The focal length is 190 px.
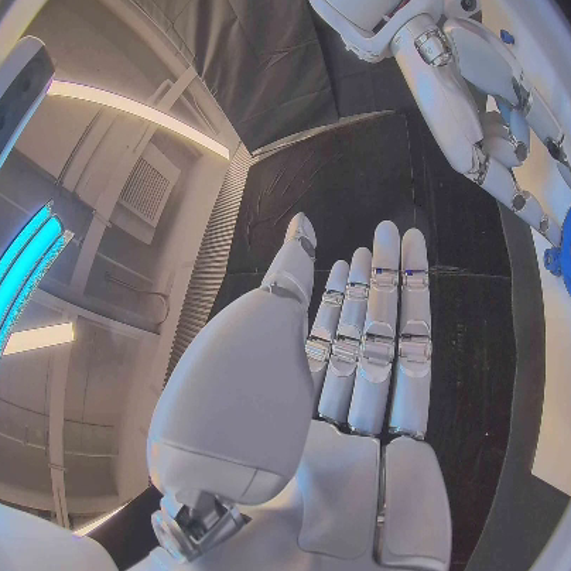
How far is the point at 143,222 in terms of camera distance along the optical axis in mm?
1590

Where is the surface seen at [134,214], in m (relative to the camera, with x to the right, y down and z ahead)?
(-1.472, -0.602, 1.507)

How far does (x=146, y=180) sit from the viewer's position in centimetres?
159.2

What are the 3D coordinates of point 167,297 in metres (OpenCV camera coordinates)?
(-1.034, 0.067, 1.488)

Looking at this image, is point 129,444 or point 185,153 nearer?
point 129,444

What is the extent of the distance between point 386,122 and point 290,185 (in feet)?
2.078

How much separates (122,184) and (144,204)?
1.147ft

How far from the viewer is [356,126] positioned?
0.956 meters

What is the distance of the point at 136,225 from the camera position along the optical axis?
5.003 feet

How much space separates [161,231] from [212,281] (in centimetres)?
108.7

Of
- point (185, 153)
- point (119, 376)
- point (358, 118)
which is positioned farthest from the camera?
point (185, 153)

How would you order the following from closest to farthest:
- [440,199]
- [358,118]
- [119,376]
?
[440,199], [358,118], [119,376]

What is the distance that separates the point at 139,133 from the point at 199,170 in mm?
811

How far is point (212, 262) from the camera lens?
50.72 inches

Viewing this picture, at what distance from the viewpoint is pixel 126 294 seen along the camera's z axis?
140.6 cm

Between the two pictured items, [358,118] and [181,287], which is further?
[181,287]

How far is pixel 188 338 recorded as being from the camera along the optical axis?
1183 millimetres

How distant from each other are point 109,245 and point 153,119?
95.3 centimetres

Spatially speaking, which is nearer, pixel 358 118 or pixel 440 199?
pixel 440 199

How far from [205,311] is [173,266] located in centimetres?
74.1

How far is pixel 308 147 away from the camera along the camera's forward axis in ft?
3.644

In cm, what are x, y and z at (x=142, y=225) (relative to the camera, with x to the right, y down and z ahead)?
(-142.8, -51.7, 157.8)

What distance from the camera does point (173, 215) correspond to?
1854mm
